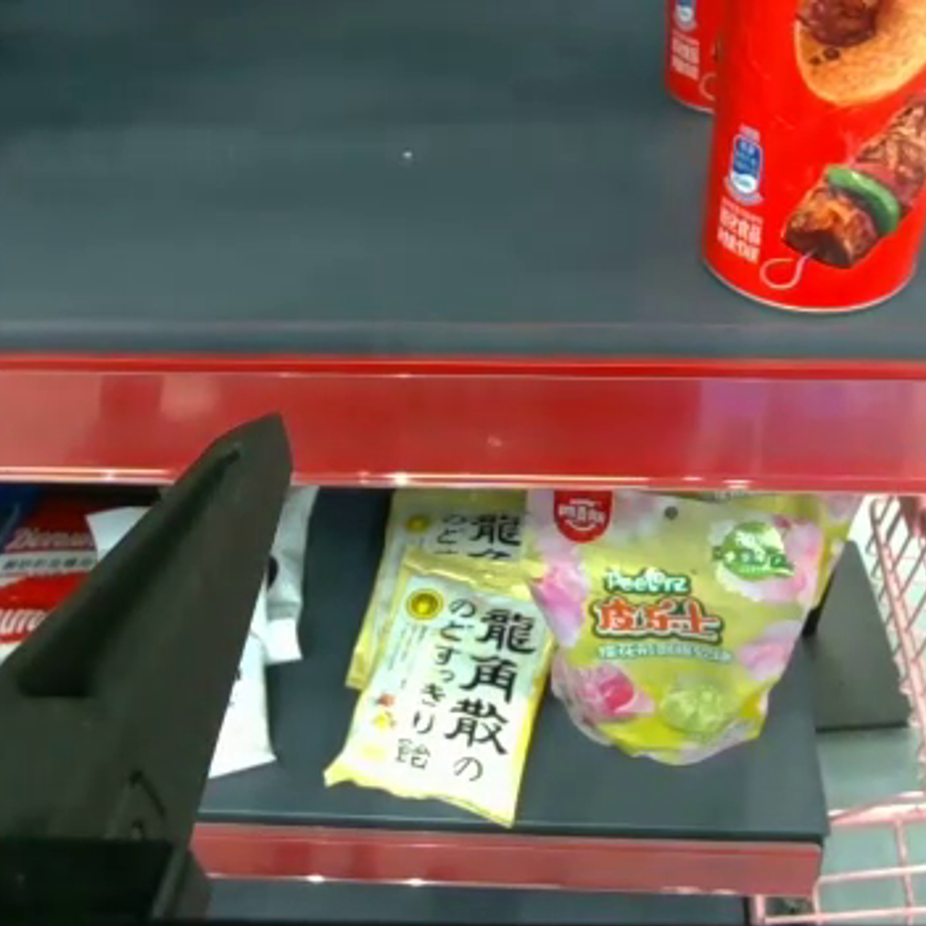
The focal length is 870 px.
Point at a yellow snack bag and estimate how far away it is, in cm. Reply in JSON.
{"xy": [674, 579], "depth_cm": 50.0}
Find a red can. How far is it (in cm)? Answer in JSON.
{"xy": [845, 69], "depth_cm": 20.1}
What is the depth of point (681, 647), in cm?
52.2
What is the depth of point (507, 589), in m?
0.657
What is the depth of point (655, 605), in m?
0.511
